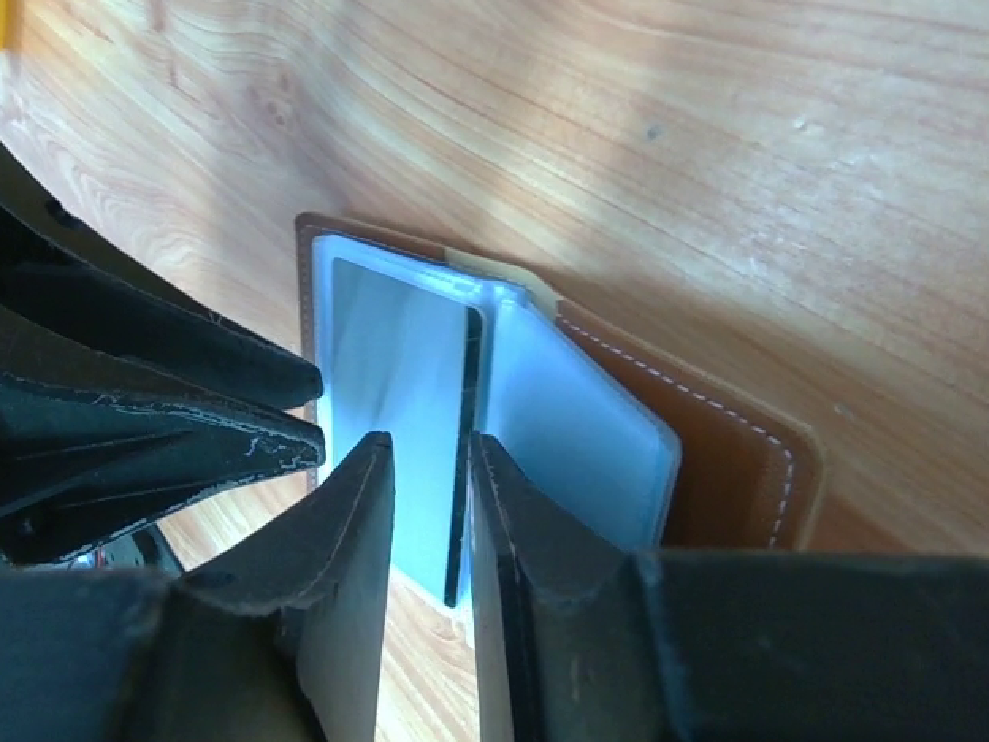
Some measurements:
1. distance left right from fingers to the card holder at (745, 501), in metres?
right: 0.064 metres
